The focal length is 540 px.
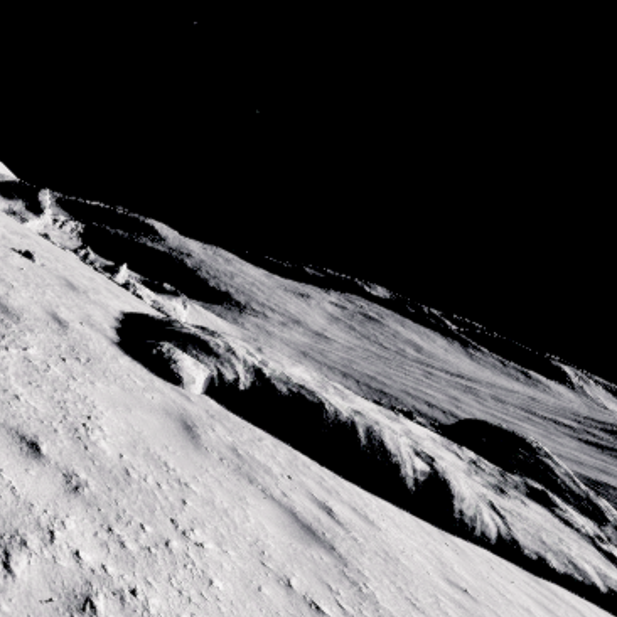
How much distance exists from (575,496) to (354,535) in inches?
718

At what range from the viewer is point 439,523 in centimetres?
1068

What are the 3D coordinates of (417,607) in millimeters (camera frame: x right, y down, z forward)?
(961, 2793, 5694)

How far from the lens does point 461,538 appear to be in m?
11.1

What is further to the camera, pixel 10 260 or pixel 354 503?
pixel 10 260

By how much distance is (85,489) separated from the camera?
3489mm

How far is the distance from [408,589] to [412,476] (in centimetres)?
447

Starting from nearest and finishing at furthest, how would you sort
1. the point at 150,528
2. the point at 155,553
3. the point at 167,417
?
1. the point at 155,553
2. the point at 150,528
3. the point at 167,417

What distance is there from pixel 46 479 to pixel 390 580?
391 cm

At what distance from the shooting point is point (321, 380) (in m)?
19.6

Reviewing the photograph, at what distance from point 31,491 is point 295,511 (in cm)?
344

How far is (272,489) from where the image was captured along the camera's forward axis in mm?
6183

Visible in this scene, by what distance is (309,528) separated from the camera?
19.0 feet

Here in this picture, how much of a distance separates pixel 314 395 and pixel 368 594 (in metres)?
5.09

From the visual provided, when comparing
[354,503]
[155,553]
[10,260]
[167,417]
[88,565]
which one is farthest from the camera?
[10,260]

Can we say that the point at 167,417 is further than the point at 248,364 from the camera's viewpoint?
No

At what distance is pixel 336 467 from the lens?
9.50 metres

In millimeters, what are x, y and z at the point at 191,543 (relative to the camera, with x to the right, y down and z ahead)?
(-830, 1582, 3807)

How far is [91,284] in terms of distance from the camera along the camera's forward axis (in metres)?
13.2

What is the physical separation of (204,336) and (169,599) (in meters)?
6.86

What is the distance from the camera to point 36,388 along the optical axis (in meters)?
4.40

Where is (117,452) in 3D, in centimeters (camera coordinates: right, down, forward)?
(-157, 115, 433)

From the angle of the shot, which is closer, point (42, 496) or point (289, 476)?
point (42, 496)
